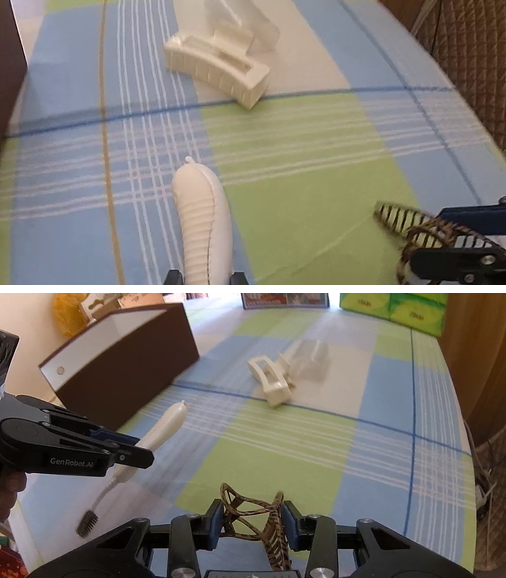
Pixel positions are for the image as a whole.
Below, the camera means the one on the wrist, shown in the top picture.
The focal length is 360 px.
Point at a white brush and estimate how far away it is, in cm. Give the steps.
Pixel: (204, 251)
Endpoints: (183, 268), (232, 264)
Size in pixels = √((232 − 183)² + (268 − 264)²) = 49 px
Actual size ≈ 2.0 cm
Distance = focal length × actual size ÷ size in pixels = 360 × 2.0 ÷ 49 = 14.7 cm
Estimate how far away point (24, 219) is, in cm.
21.2
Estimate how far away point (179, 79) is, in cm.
28.8
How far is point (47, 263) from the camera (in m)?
0.198
